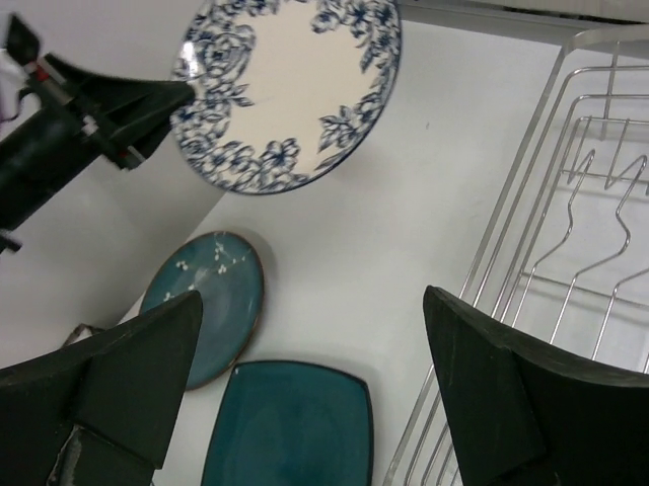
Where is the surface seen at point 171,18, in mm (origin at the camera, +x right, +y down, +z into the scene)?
(-198, -292, 509)

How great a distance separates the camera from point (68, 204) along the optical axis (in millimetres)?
553

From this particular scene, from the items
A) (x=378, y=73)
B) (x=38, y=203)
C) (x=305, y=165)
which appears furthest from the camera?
(x=38, y=203)

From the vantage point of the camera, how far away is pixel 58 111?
0.32 meters

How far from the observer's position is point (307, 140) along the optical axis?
1.028ft

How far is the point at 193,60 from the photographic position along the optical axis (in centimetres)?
36.9

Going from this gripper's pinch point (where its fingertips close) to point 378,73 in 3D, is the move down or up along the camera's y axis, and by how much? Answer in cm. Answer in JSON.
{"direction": "up", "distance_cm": 14.2}

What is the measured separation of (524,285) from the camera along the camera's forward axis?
1.193 feet

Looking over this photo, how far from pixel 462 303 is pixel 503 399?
0.04m

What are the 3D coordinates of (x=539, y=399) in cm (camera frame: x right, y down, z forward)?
(3.7, 2.7, 6.9)

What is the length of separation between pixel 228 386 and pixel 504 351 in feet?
1.36

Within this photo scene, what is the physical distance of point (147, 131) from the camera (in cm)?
35.2

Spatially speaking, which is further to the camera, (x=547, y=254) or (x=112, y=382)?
(x=547, y=254)

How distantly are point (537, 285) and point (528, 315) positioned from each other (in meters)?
0.03

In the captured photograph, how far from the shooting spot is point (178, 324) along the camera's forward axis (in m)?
0.13

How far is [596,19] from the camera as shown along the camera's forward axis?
0.45 m

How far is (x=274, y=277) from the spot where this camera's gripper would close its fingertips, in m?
0.37

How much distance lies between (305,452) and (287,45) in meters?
0.37

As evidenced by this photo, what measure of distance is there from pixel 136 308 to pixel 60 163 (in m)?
0.34

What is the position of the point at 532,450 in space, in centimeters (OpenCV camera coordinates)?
(3.7, 3.7, 7.1)

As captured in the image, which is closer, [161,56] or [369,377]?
[369,377]

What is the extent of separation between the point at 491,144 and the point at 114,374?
44.4 cm

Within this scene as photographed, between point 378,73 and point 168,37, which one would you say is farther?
point 168,37

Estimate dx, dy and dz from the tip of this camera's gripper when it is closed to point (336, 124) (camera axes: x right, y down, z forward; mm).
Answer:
(12, -111, 151)

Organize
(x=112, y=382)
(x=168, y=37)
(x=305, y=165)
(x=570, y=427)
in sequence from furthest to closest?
(x=168, y=37), (x=305, y=165), (x=112, y=382), (x=570, y=427)

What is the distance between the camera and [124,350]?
93mm

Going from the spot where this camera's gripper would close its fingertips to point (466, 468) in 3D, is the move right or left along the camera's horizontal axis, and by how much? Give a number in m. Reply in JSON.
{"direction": "right", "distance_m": 0.043}
